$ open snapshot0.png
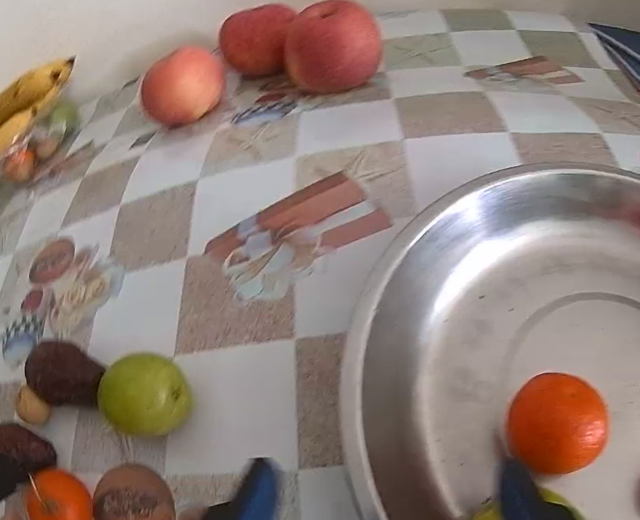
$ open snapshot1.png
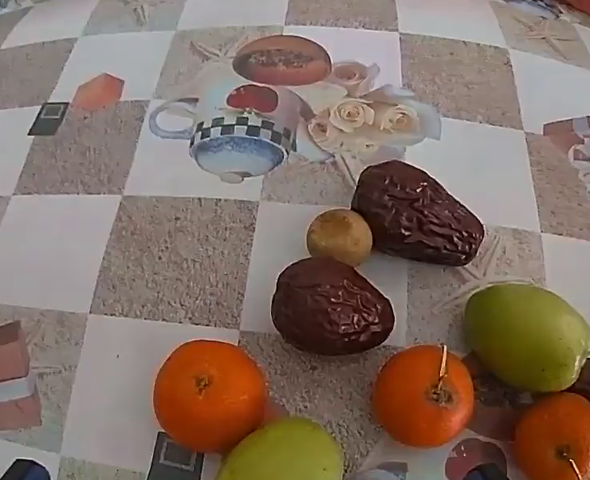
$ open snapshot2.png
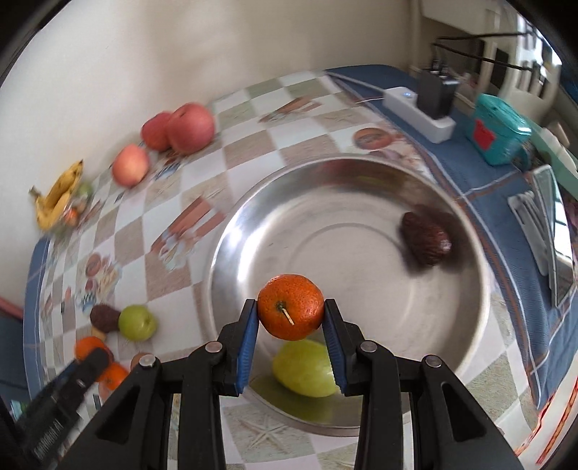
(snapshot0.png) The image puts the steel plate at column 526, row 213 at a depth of 19.3 centimetres.
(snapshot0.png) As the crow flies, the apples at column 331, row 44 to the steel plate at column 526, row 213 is 18.6 centimetres.
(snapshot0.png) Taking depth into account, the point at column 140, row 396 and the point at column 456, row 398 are 13.5 centimetres apart.
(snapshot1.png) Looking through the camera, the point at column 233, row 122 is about 24.4 centimetres away.
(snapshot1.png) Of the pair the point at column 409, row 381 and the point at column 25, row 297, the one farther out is the point at column 25, row 297.
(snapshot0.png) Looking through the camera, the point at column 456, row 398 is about 16.3 centimetres away.
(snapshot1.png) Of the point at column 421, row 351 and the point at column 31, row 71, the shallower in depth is the point at column 421, row 351.
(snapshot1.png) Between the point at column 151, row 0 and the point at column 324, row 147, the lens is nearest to the point at column 324, row 147.
